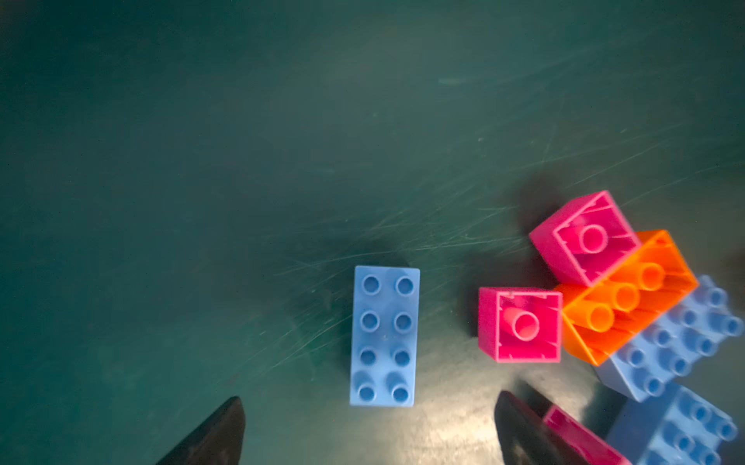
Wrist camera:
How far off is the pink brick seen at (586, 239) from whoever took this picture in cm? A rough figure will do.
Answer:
13 cm.
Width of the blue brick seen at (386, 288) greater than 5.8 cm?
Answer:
No.
